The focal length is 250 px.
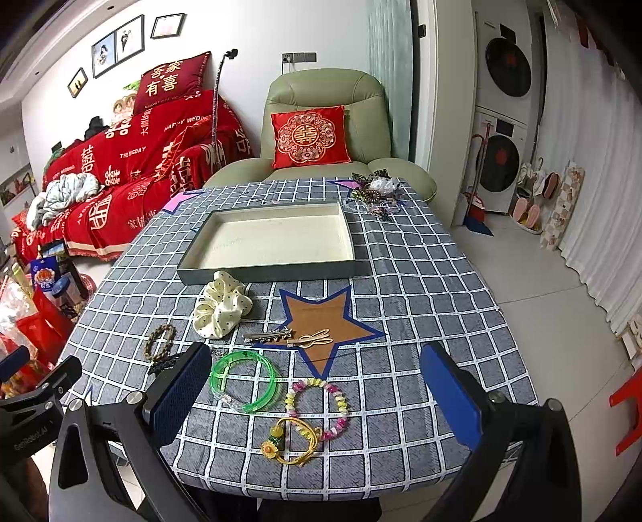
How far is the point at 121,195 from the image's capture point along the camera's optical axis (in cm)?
112.5

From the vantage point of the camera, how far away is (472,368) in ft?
0.817

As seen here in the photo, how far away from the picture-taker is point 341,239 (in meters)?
0.462

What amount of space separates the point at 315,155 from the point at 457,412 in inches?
49.88

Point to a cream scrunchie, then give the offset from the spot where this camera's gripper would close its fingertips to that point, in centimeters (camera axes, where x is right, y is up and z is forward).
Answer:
(220, 308), offset (-12.4, -0.7, 17.3)

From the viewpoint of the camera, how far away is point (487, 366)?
0.803 feet

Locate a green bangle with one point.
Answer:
(244, 381)

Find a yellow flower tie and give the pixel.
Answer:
(290, 441)

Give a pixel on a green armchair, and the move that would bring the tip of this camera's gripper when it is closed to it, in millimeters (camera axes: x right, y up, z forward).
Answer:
(366, 127), offset (299, 877, 1082)

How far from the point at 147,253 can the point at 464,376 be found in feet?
1.939

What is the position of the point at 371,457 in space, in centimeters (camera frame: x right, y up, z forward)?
(5.6, -17.9, 18.8)

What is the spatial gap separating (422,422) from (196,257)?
441mm

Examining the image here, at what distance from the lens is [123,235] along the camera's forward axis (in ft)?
3.916

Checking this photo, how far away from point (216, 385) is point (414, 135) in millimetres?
1593

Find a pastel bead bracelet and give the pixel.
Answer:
(316, 406)

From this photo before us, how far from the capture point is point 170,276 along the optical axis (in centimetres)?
40.6

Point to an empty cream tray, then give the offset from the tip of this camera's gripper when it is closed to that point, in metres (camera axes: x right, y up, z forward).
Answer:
[192,250], offset (-0.228, 0.081, 0.291)

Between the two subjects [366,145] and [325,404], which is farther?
[366,145]

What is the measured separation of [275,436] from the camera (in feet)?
0.676

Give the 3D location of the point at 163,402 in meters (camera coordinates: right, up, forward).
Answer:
(-0.051, -0.043, 0.064)

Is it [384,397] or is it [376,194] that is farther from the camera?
[376,194]

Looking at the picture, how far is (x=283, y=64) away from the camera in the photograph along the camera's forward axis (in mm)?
1340

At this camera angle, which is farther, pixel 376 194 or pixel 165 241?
pixel 376 194
